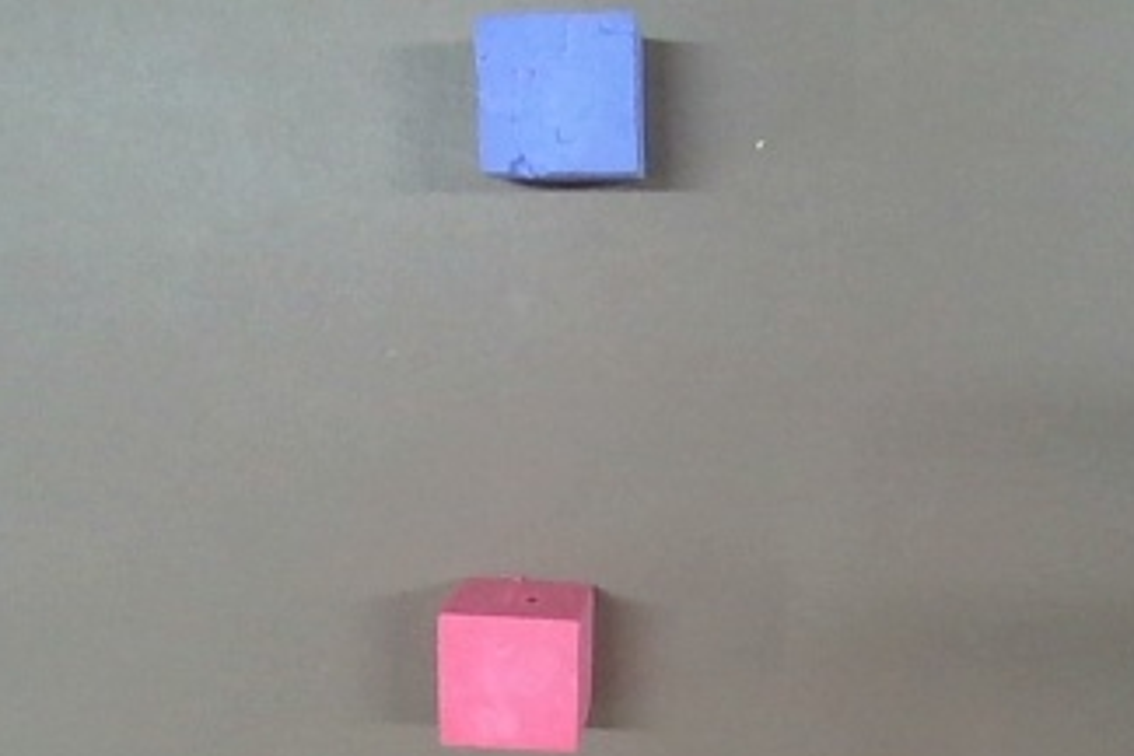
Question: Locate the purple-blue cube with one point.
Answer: 561,92

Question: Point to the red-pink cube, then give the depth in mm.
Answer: 516,666, 572 mm

